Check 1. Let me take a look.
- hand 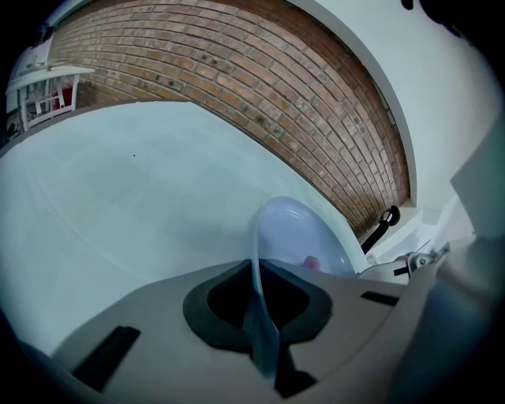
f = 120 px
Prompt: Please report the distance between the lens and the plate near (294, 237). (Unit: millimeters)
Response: Roughly 175 mm.

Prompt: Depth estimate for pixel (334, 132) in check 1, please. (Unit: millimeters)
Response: Somewhere near 500 mm.

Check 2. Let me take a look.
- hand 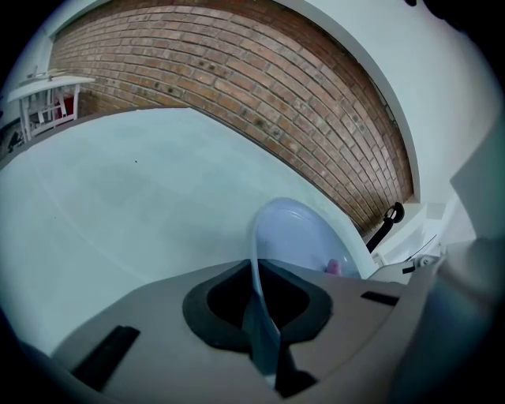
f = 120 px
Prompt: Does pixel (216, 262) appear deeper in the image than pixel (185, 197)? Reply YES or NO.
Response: NO

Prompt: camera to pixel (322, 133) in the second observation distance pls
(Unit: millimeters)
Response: It's roughly 514 mm from the lens.

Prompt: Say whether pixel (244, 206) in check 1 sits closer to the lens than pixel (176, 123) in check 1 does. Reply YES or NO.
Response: YES

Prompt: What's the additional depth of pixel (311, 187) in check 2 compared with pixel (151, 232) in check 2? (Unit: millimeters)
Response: Estimated 460 mm.

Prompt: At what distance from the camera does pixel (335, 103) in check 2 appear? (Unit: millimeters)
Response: 416 mm, roughly.

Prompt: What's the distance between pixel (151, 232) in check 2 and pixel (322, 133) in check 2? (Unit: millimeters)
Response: Straight line: 729 mm.

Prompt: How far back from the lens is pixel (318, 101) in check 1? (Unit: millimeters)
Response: I'd estimate 421 mm.

